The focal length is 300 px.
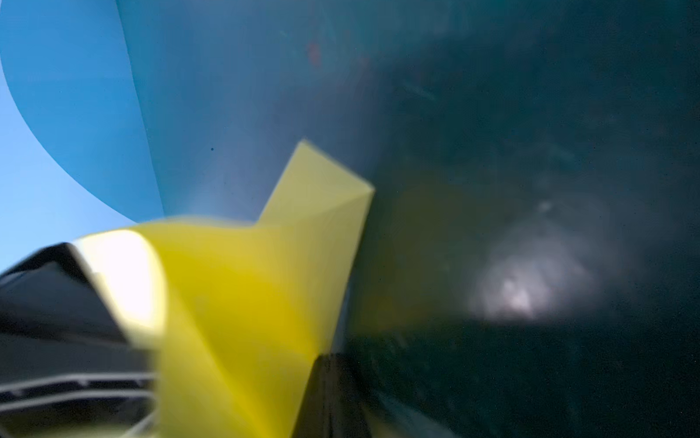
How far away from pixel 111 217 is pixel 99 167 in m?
0.099

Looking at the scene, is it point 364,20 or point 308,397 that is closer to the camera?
point 364,20

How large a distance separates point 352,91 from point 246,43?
6.4cm

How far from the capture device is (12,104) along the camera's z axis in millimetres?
469

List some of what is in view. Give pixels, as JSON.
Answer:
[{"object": "paper plane", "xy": [248, 301]}]

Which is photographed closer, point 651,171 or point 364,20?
point 651,171

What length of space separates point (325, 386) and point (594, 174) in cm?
7.2

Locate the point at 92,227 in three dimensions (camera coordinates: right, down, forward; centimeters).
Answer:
(-53.1, 1.7, 55.9)

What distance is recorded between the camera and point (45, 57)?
1.594 ft

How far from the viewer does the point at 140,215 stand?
603mm

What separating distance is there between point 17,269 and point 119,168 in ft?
2.057

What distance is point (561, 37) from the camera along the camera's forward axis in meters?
0.035

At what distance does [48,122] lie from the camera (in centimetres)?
49.9

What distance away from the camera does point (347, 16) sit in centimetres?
6.0

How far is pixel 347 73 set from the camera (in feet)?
0.208

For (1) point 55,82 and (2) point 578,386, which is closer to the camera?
(2) point 578,386

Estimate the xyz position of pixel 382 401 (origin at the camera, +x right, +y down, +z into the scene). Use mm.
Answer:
(8, 44, 80)

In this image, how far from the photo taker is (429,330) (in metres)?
0.061
